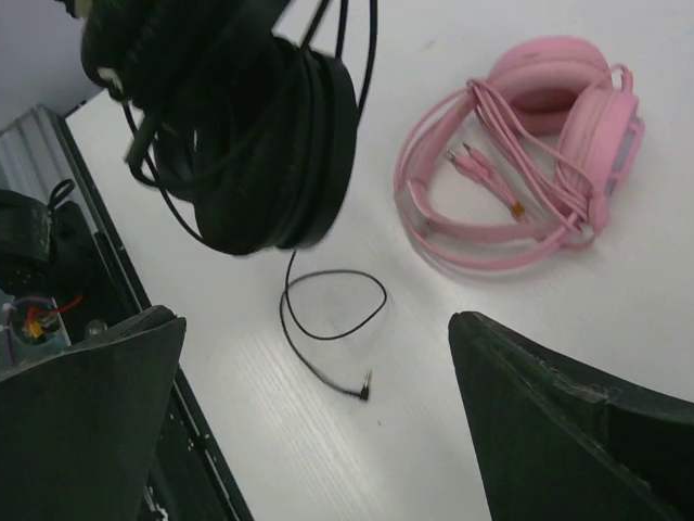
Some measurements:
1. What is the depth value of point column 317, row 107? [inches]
Maybe 5 inches.
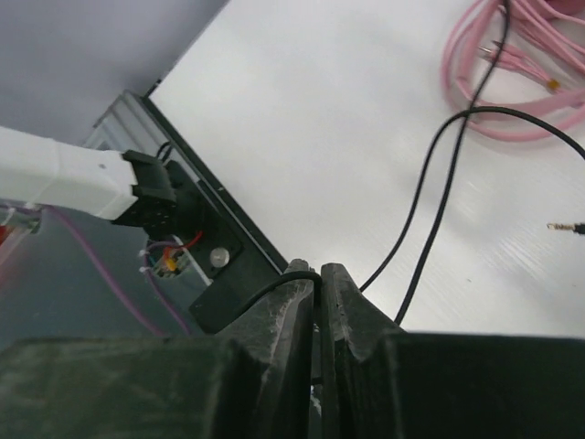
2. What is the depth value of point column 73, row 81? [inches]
Maybe 26 inches.
